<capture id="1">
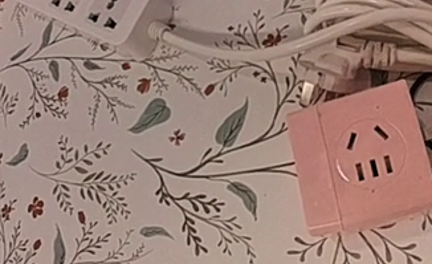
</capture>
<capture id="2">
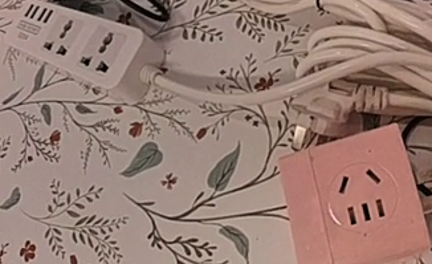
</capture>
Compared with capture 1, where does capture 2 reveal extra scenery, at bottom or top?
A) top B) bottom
A
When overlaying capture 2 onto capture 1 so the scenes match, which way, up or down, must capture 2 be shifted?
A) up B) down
A
